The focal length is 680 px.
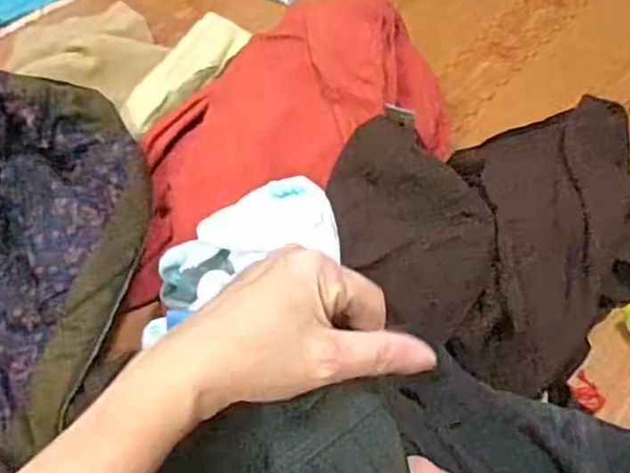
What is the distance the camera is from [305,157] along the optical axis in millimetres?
901

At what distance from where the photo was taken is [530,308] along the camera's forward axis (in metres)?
0.762

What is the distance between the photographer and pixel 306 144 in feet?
2.983

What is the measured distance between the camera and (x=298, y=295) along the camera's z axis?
0.323 m

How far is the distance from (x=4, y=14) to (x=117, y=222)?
30.12 inches

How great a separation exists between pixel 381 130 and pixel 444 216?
0.137 m

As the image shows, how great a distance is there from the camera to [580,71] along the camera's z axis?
1.150 m

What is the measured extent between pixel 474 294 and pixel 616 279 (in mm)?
193

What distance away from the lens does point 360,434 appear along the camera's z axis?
13.30 inches

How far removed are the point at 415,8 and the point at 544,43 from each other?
0.245 metres

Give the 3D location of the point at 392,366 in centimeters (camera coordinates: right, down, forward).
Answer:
(3.8, 6.4, 33.4)

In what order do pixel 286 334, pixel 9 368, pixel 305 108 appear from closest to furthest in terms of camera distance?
1. pixel 286 334
2. pixel 9 368
3. pixel 305 108

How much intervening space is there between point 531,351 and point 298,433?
481 millimetres

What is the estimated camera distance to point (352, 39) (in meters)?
0.944

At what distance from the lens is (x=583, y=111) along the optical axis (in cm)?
102.5

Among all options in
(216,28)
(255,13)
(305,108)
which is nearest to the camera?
(305,108)

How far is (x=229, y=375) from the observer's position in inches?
12.37

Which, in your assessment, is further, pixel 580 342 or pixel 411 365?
pixel 580 342

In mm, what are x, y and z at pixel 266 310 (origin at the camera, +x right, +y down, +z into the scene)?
(-23, 35, 324)

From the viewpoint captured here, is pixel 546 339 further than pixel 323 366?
Yes

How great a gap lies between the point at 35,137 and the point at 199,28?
0.342 meters

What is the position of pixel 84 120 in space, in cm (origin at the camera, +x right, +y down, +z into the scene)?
(-32.4, -16.4, 97.5)

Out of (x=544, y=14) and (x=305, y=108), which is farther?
(x=544, y=14)
